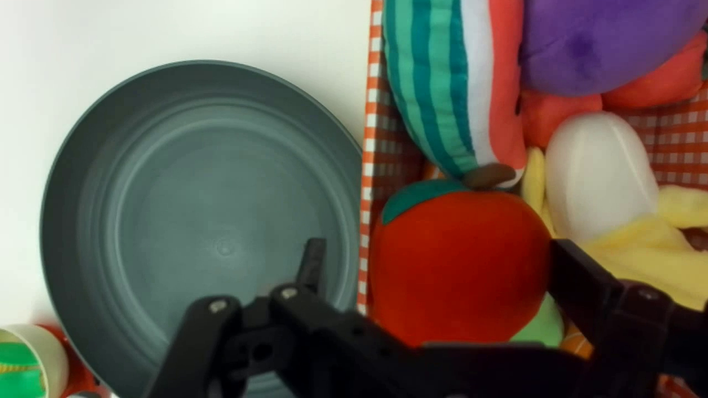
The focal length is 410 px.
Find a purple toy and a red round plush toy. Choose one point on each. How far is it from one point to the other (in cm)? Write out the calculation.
Purple toy: pixel (598, 42), depth ≈ 14.3 cm
Red round plush toy: pixel (461, 239), depth ≈ 15.1 cm
Difference in the image plane ≈ 8.4 cm
Depth difference = 15.1 - 14.3 = 0.8 cm
Straight-line distance = sqrt(difference in the image plane^2 + depth difference^2) = sqrt(8.4^2 + 0.8^2) = 8.4 cm
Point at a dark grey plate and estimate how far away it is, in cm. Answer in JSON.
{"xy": [205, 176], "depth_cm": 29.2}
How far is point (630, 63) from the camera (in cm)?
14.9
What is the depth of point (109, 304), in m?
0.309
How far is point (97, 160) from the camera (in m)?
0.291
